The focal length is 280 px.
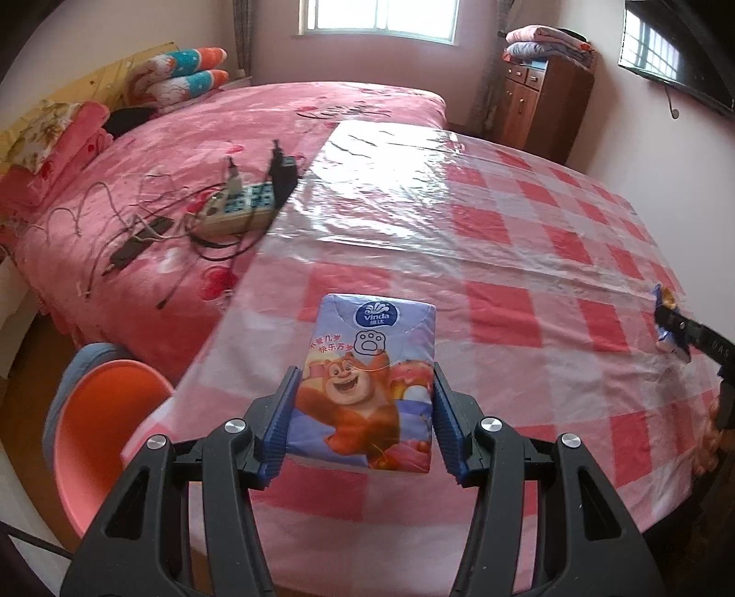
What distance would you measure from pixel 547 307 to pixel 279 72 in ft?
9.78

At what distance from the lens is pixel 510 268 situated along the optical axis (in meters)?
0.21

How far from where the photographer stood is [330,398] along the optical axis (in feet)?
0.31

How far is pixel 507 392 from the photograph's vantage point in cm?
14.7

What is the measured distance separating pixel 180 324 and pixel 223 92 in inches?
76.22

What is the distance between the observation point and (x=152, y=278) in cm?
31.1

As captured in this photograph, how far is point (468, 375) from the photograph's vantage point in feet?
0.51

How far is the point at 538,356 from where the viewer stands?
162mm

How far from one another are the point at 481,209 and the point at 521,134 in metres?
1.57

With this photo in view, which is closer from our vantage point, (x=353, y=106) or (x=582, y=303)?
(x=582, y=303)

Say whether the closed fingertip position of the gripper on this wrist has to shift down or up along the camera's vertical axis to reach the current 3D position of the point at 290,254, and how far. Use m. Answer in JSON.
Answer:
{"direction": "up", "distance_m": 0.070}

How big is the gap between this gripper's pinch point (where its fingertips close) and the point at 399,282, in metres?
0.09

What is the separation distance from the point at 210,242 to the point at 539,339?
0.41m

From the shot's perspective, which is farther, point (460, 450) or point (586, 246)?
point (586, 246)

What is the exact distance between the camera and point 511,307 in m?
0.19

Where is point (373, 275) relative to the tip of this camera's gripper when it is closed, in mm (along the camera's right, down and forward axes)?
(8, -52, 69)

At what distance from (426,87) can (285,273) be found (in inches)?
102.03

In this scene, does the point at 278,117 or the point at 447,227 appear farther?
the point at 278,117

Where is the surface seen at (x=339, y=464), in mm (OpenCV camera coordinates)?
(-8, 56, 84)

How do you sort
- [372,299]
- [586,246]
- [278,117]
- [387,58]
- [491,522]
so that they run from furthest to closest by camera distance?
1. [387,58]
2. [278,117]
3. [586,246]
4. [372,299]
5. [491,522]

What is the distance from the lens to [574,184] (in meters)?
0.36

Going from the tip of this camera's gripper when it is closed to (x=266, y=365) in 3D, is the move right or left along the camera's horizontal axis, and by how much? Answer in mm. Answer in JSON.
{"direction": "left", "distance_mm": 55}

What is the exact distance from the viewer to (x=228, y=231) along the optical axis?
370 mm

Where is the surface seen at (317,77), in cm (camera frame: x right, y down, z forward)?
(-42.0, -206.1, 198.9)

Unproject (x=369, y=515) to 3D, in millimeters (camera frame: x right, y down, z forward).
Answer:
(3, 102, 105)

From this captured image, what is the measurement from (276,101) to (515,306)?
122.1cm

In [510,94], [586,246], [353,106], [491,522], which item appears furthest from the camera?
[510,94]
